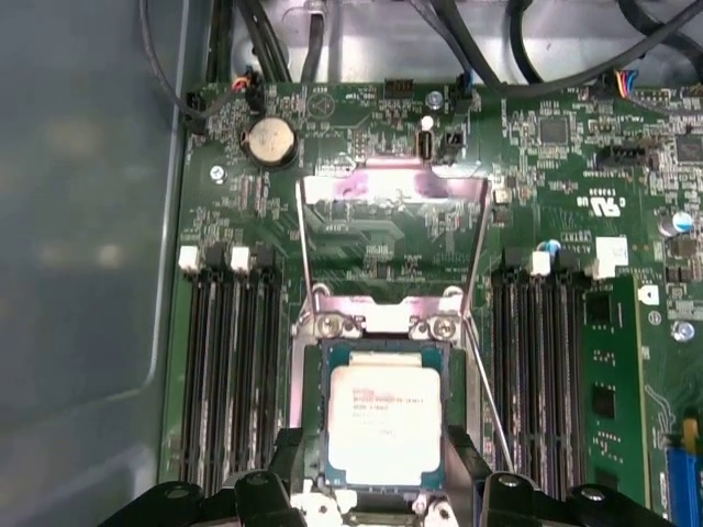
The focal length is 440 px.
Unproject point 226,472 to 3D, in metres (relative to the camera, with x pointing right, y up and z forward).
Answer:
(-0.049, -0.081, 0.172)

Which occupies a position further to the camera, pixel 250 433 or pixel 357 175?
pixel 250 433

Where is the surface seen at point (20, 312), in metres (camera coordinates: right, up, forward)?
(-0.081, -0.011, 0.107)

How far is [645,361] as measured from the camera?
0.174 meters

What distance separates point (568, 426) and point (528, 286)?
5.7 cm

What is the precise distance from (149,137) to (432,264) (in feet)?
0.404

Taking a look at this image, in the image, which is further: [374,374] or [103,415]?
[374,374]

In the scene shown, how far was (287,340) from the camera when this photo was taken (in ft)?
0.590

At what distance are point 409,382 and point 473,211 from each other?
0.077 metres

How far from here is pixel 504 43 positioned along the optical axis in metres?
0.210

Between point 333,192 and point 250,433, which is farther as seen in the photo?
point 250,433

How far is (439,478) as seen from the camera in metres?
0.165

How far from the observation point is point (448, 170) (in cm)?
18.8

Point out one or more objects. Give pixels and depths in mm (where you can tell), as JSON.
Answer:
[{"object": "cpu cover", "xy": [393, 184]}, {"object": "green motherboard", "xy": [548, 187], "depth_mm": 186}]

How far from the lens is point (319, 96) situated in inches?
7.70

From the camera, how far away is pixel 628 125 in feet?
0.619

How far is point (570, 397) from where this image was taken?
0.169 meters

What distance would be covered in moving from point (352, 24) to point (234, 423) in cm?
19.4
